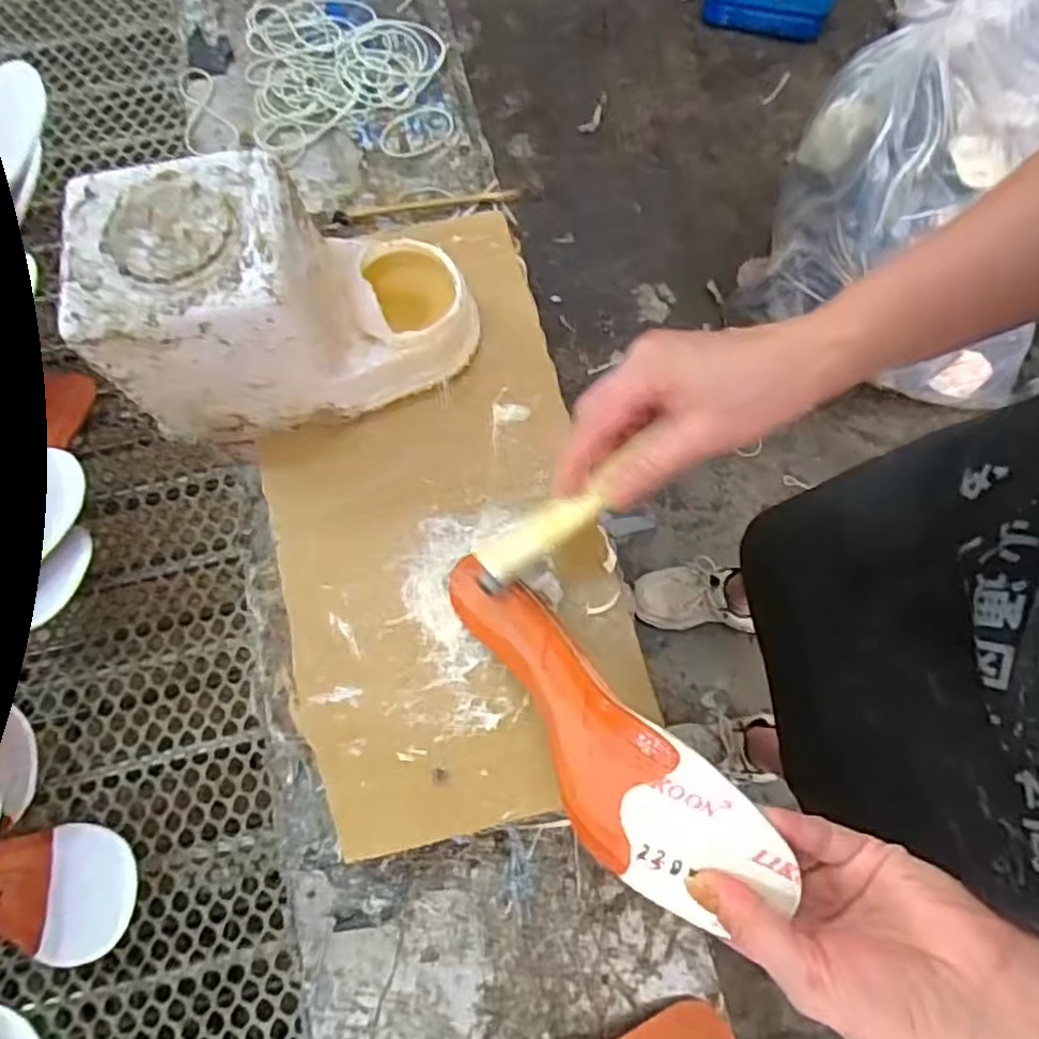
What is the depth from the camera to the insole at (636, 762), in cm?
34.0
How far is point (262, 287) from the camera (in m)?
0.355
